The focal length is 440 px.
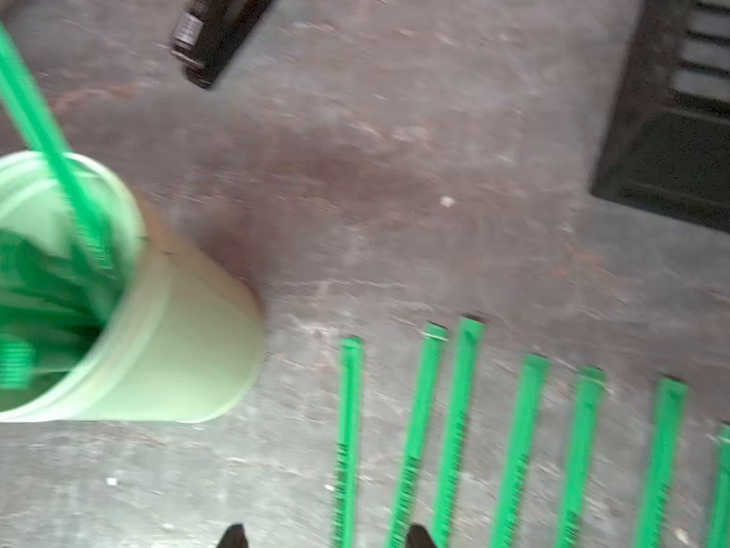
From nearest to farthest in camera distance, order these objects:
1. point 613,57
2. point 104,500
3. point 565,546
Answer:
point 565,546 < point 104,500 < point 613,57

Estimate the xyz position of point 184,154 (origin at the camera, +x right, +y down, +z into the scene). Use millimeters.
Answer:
(-151, -92, 357)

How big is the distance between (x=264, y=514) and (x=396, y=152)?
258 mm

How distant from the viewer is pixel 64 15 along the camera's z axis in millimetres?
413

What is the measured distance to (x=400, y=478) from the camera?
273 mm

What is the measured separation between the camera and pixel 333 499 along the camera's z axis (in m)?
0.273

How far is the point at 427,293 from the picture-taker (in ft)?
1.009

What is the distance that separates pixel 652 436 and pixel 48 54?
564 millimetres

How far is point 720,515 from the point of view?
256mm

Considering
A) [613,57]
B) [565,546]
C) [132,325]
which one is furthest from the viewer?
[613,57]

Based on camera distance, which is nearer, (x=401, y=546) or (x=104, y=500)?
(x=401, y=546)

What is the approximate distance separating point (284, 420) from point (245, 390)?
34mm

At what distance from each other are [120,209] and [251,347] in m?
0.132

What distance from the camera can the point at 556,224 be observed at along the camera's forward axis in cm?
31.4

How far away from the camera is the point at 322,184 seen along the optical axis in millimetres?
338

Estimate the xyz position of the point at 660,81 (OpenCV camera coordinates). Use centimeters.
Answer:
(15.2, -9.2, 24.8)

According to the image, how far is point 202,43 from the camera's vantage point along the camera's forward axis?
0.348 m

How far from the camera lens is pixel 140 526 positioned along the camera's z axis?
276 millimetres

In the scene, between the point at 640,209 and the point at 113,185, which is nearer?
the point at 113,185

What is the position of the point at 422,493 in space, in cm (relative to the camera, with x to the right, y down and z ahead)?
(3.5, 12.9, 27.1)

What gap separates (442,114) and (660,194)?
0.500 feet

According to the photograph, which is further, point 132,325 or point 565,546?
point 565,546

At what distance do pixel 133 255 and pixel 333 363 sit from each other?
16.4 cm
